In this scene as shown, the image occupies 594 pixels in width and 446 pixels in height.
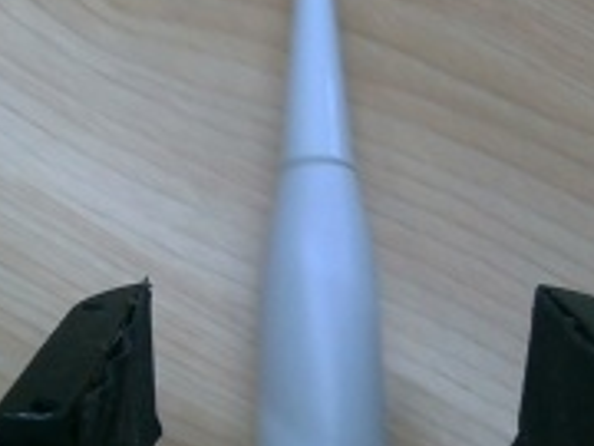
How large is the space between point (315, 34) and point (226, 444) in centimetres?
9.3

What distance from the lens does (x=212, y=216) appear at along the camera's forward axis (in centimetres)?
16.0

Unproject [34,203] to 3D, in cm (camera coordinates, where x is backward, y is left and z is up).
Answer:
(-16.0, 5.9, 0.4)

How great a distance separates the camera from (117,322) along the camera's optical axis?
0.09m

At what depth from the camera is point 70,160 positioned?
6.42 inches

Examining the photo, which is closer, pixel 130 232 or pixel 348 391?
pixel 348 391

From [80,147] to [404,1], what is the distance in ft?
0.28

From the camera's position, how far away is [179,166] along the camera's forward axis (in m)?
0.16

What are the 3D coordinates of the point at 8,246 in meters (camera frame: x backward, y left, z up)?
(-0.156, 0.064, -0.005)

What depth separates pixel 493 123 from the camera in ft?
0.56

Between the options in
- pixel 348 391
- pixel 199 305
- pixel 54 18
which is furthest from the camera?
pixel 54 18

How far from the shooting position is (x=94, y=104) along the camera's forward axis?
16.8 centimetres

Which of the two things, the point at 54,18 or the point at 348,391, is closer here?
the point at 348,391

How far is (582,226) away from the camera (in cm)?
16.2

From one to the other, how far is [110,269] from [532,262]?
0.09m

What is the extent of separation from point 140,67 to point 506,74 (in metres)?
0.09

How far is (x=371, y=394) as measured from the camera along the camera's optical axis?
0.14 metres
